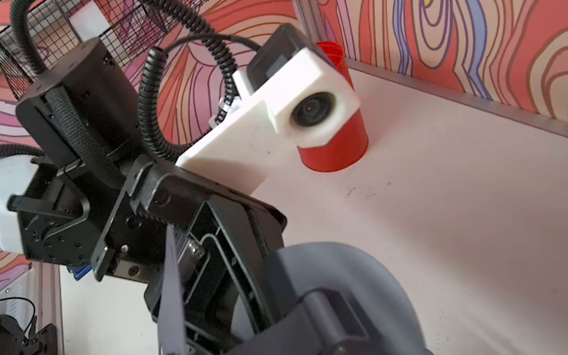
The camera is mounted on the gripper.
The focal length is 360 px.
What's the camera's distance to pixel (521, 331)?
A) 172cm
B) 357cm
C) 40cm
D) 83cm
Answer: C) 40cm
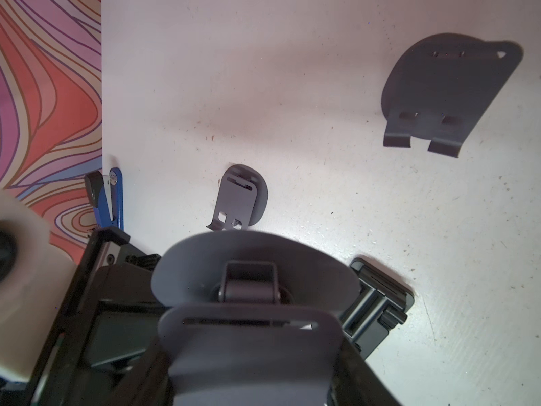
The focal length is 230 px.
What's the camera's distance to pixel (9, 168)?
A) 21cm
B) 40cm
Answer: B) 40cm
